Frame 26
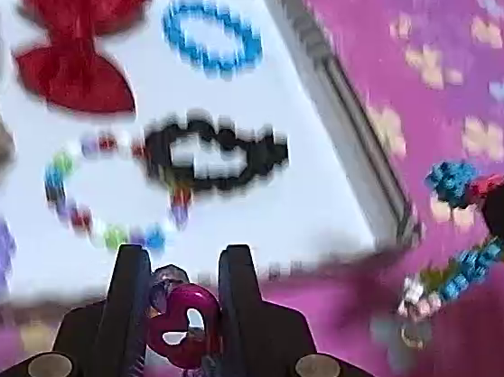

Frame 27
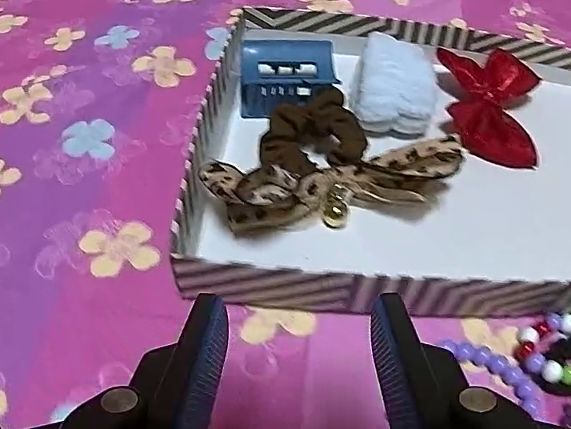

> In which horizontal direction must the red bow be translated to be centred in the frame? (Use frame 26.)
Right.
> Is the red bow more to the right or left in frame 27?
Right.
